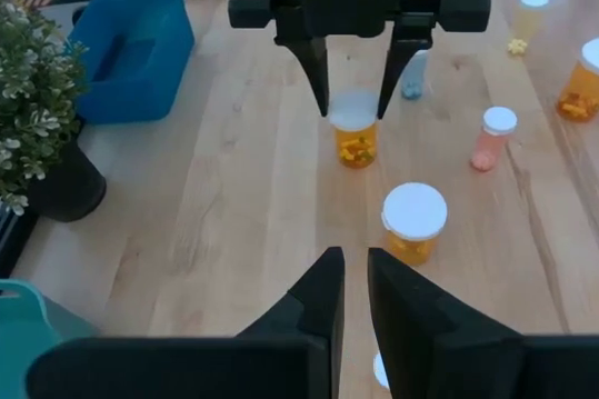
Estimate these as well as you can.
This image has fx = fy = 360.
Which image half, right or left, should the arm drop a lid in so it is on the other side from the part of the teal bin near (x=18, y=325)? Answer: right
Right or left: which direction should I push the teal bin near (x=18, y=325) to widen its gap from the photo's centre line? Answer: left
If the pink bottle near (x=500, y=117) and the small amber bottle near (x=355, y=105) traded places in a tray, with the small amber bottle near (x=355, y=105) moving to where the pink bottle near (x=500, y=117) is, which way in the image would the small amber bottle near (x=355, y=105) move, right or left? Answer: right
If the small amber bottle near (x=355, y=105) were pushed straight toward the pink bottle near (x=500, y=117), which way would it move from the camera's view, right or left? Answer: right
